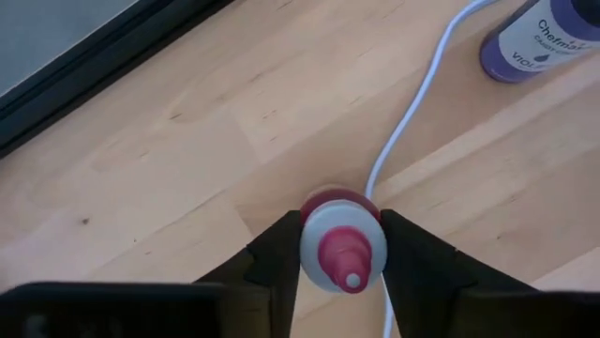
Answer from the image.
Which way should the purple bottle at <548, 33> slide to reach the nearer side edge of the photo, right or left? right
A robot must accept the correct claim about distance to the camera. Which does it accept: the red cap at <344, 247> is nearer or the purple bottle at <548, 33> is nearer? the red cap is nearer
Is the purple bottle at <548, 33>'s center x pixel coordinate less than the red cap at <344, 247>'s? no
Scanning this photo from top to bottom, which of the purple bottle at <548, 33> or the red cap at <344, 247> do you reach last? the red cap
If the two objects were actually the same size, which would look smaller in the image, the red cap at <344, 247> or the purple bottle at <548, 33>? the purple bottle
